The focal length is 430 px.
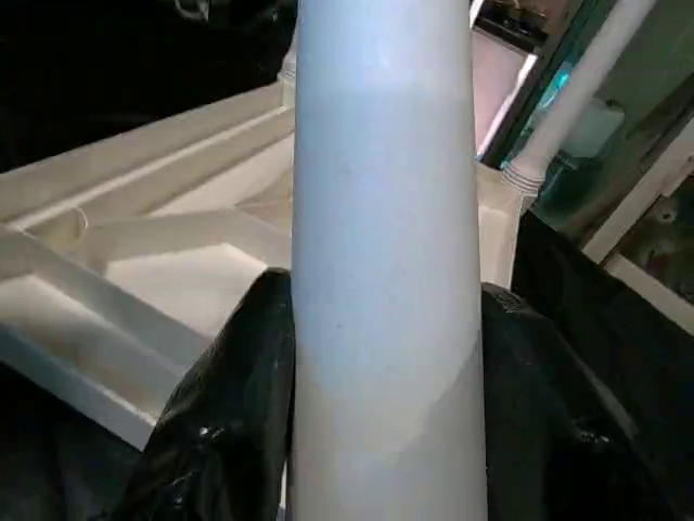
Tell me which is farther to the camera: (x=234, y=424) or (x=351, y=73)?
(x=351, y=73)

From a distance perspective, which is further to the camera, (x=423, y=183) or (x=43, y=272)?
(x=43, y=272)

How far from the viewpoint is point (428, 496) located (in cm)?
8.3

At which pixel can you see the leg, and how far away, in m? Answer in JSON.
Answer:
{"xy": [385, 272], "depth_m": 0.086}

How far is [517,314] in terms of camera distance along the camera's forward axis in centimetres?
8.7

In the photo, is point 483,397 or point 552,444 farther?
point 483,397

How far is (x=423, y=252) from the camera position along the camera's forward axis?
8.7 cm

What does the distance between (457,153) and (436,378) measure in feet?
0.15

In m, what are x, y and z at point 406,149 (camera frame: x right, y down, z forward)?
(0.011, -0.024, 0.087)

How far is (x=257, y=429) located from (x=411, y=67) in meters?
0.08

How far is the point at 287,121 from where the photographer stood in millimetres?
538

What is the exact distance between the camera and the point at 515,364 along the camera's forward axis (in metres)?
0.08

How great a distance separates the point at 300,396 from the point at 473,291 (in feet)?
0.14

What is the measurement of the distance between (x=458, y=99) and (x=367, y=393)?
0.215ft

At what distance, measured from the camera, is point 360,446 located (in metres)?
0.08

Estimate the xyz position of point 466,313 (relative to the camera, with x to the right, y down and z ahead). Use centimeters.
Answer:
(2.4, 1.0, 9.0)

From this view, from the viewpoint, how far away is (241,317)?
3.29 inches

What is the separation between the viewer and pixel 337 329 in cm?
8.5
